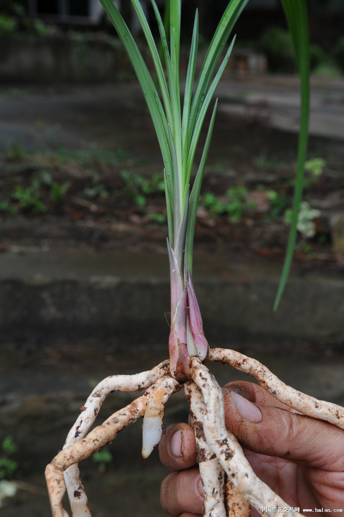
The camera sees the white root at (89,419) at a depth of 236 mm.
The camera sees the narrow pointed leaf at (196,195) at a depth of 243 mm.
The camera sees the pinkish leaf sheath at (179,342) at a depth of 240 mm.
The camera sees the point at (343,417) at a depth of 245 mm.
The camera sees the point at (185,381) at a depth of 245 mm.
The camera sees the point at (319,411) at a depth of 244 mm.
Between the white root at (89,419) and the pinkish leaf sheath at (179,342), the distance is 44 mm.
